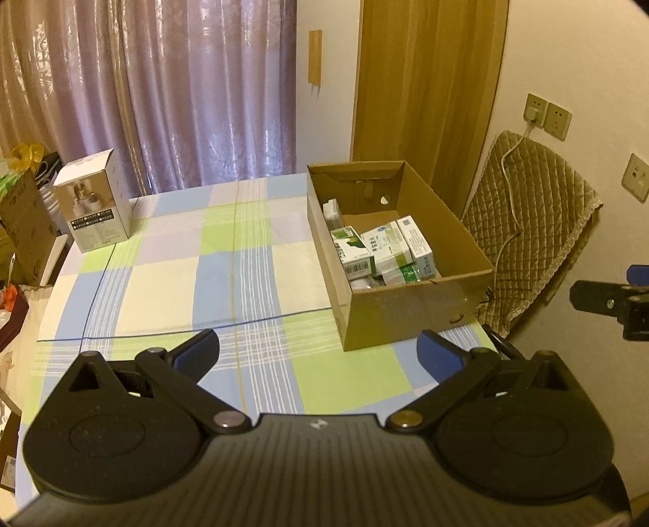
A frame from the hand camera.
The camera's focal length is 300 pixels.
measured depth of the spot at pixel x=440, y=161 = 90.9 cm
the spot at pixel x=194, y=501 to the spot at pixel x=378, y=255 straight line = 45.1 cm
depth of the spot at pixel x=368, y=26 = 57.6 cm
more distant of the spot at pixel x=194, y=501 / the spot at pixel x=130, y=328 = The spot at pixel x=130, y=328
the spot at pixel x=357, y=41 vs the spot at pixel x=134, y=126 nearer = The spot at pixel x=357, y=41
